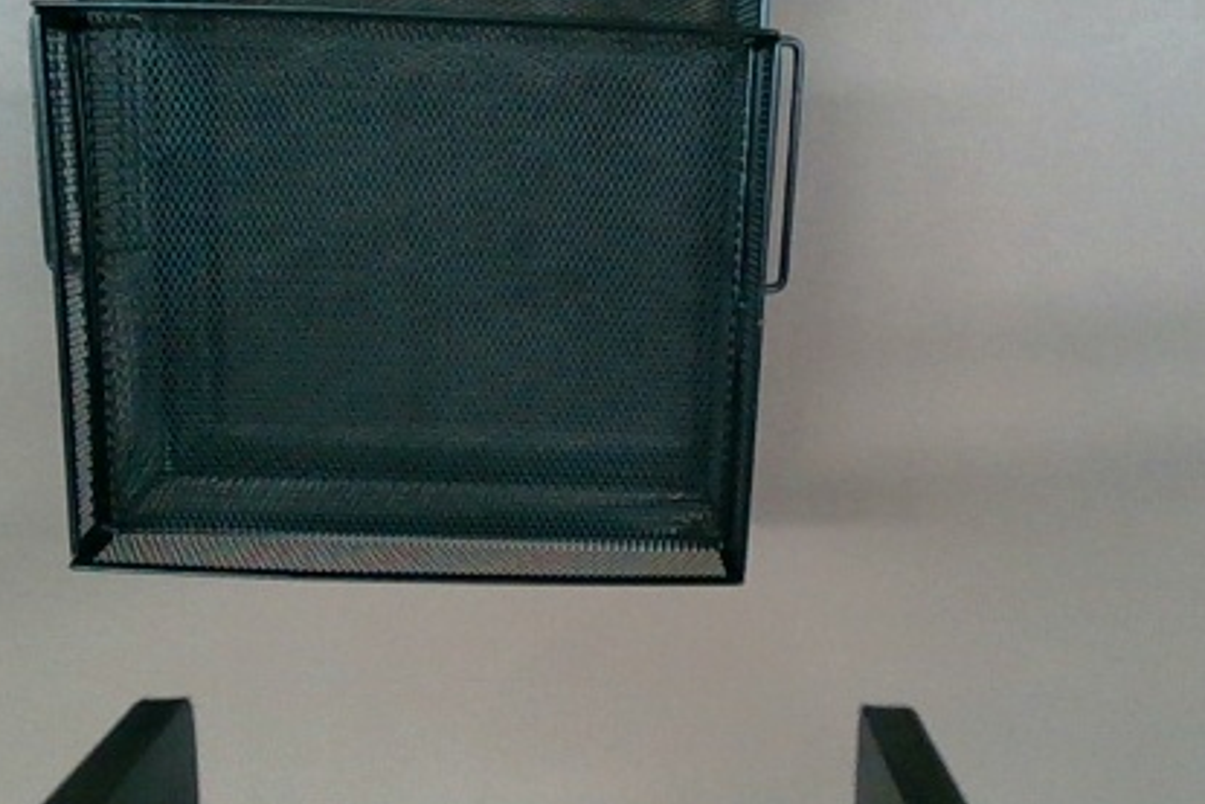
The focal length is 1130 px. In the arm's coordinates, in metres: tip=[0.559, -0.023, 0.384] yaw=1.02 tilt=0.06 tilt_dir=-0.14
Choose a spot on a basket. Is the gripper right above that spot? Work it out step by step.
Basket: at (413, 79)
Going straight down, the gripper lands at: (562, 316)
Offset right in the picture ≈ -0.067 m
Offset up in the picture ≈ 0.110 m
Picture right, in the arm's axes = (cos(yaw), sin(yaw)) = (cos(1.02), sin(1.02)) = (0.523, 0.852)
Picture up, in the arm's axes = (-sin(yaw), cos(yaw)) = (-0.852, 0.523)
Move = offset right × picture right + offset up × picture up = -0.067 × (0.523, 0.852) + 0.110 × (-0.852, 0.523) = (-0.129, 0.000) m
Goal = tip + move = (0.559, -0.023) + (-0.129, 0.000) = (0.430, -0.023) m
Distance to move = √((-0.129)² + 0.000²) = 0.129 m
Lined up (within 0.02 m)? 0.129 ≥ 0.02, so no
